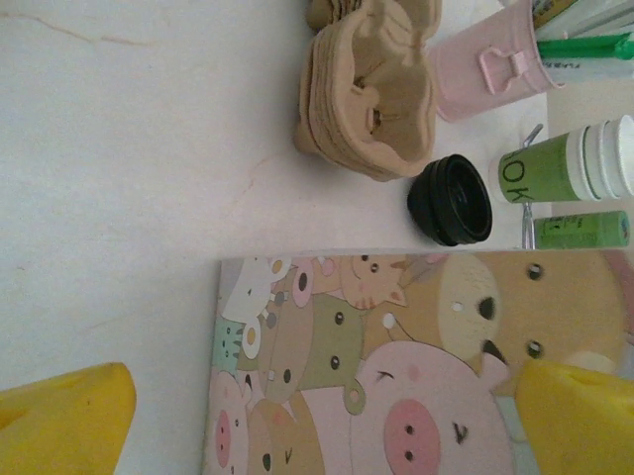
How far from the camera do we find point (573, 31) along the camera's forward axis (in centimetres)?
31.8

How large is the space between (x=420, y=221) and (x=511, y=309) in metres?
0.279

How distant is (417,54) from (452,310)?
0.244 meters

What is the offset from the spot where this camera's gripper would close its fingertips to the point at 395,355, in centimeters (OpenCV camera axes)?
(2.5, 0.6, 3.9)

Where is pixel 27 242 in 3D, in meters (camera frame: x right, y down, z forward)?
(-0.146, 0.003, 0.194)

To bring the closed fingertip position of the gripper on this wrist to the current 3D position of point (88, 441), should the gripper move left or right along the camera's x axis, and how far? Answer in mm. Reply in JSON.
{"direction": "left", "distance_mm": 48}

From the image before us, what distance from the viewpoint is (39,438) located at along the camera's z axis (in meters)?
0.065

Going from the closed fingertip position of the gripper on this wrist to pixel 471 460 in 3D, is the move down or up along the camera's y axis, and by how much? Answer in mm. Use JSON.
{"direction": "down", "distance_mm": 28}

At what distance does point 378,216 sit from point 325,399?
0.753 feet

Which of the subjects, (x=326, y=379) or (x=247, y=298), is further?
(x=247, y=298)

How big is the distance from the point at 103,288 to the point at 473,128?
0.447m

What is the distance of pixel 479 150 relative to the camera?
0.493 meters

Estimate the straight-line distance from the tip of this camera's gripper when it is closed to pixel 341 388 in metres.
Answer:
0.062

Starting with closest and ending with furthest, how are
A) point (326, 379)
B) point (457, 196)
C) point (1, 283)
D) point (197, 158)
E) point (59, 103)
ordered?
point (326, 379) → point (1, 283) → point (59, 103) → point (197, 158) → point (457, 196)

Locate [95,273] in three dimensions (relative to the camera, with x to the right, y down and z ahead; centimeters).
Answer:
(-12.2, 2.0, 21.2)

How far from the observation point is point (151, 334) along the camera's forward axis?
22.8 cm

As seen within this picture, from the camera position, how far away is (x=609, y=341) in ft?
0.297

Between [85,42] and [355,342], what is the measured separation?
221mm

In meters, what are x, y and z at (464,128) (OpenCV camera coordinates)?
(0.179, -0.133, 0.473)

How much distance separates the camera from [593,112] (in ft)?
2.161

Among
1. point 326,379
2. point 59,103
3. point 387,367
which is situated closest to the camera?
point 387,367

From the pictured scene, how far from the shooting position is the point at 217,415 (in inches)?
8.73

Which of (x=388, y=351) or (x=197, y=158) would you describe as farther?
(x=197, y=158)

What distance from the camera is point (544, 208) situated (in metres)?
0.610

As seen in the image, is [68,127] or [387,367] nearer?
[387,367]

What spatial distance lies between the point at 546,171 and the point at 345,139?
316 mm

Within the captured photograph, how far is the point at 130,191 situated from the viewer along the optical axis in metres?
0.227
